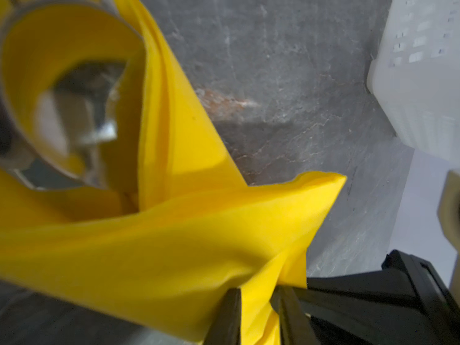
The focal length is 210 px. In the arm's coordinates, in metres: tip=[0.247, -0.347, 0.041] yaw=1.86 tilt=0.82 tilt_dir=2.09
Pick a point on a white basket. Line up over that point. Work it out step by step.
White basket: pixel (458, 77)
Where the gripper would land: (249, 297)
Error right in the image ≈ 0.141 m
Error up in the image ≈ 0.097 m
Image right, in the arm's axes = (cos(yaw), sin(yaw)) = (cos(1.86), sin(1.86)) = (-0.285, 0.958)
Image up, in the arm's axes = (-sin(yaw), cos(yaw)) = (-0.958, -0.285)
Move = error right × image right + error up × image up = 0.141 × (-0.285, 0.958) + 0.097 × (-0.958, -0.285) = (-0.133, 0.107) m
Target = tip + move = (0.247, -0.347) + (-0.133, 0.107) = (0.114, -0.240) m
Distance to move = √((-0.133)² + 0.107²) = 0.171 m
Lined up already (within 0.02 m)? 0.171 ≥ 0.02, so no
